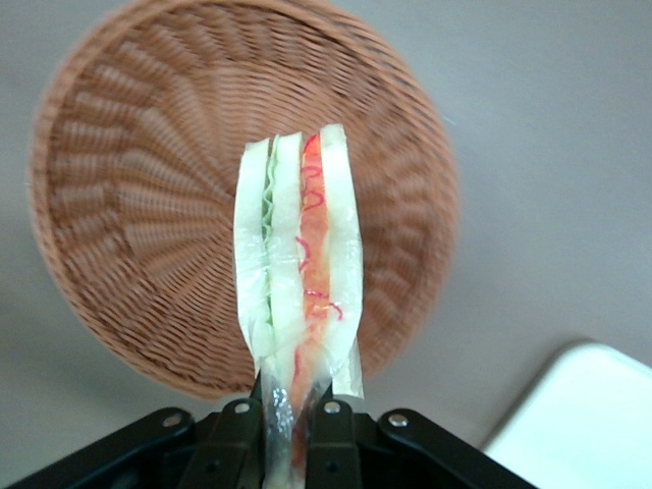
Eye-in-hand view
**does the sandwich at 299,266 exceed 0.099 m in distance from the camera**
Yes

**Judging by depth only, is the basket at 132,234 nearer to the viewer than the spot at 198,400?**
Yes

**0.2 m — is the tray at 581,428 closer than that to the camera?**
No

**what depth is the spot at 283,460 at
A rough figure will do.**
0.12 m or so.

